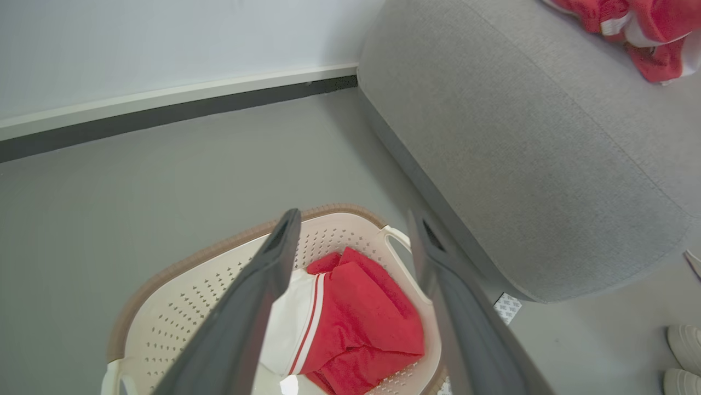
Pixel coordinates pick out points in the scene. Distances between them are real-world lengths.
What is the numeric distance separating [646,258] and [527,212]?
0.135m

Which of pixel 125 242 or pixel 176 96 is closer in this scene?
pixel 125 242

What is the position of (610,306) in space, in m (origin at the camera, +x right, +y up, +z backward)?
(0.587, -0.221, -0.568)

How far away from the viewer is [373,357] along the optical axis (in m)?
0.322

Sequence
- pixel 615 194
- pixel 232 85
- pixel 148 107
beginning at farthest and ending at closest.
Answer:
pixel 232 85 → pixel 148 107 → pixel 615 194

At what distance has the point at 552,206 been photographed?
0.326m

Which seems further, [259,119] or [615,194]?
[259,119]

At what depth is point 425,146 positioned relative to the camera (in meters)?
0.450

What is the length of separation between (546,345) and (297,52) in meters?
0.742

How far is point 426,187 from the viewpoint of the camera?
1.602 ft

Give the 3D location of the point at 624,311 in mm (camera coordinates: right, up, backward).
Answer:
(625, -236, -571)

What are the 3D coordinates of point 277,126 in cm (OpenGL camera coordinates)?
(-15.3, 17.1, -55.4)

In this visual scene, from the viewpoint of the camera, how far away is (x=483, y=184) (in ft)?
1.275

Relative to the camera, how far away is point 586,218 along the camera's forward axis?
306mm

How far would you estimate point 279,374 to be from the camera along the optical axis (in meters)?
0.348

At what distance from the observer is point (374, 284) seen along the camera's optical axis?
0.336 meters

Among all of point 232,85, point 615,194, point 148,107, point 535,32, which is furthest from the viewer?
point 232,85

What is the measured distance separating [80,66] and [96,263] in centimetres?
27.1

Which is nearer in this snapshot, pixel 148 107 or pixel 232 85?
pixel 148 107

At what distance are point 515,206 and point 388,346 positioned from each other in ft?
0.825

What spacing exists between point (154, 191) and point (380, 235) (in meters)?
0.361

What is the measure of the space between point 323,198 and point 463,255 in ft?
0.911

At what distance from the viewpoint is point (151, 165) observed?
0.431m
